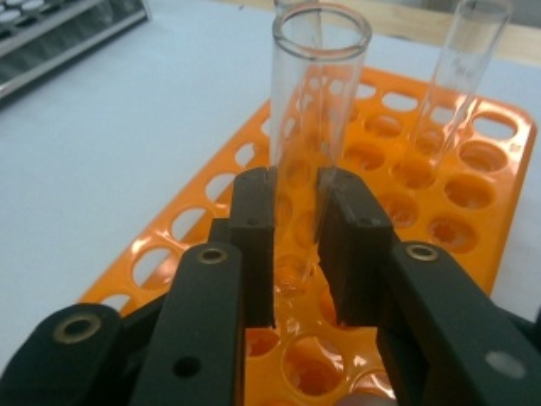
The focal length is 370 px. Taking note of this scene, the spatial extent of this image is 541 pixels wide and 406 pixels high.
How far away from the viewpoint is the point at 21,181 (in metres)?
0.241

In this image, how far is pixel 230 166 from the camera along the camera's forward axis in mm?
167

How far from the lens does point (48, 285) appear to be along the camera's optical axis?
19.2 cm

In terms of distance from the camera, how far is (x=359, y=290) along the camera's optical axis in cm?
8.0

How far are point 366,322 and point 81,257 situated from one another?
0.565ft

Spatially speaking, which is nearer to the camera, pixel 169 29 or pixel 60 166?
pixel 60 166

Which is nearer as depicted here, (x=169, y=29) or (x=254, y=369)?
(x=254, y=369)

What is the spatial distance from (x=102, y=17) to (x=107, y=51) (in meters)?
0.030

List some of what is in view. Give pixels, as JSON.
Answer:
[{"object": "clear glass test tube", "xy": [316, 127]}]

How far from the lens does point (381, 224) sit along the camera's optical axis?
0.076m

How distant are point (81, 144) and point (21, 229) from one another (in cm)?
7.3

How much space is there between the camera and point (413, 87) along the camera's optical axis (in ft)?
0.635

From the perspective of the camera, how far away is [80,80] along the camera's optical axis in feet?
1.011

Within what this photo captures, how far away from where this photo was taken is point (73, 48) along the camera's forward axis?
31.5 centimetres

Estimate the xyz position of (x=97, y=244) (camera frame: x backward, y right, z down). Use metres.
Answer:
(-0.206, -0.098, 0.023)

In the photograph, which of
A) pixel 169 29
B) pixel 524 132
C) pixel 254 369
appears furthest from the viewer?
pixel 169 29

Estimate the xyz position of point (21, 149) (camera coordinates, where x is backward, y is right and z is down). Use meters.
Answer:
(-0.261, -0.179, -0.038)

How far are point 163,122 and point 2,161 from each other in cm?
11.4
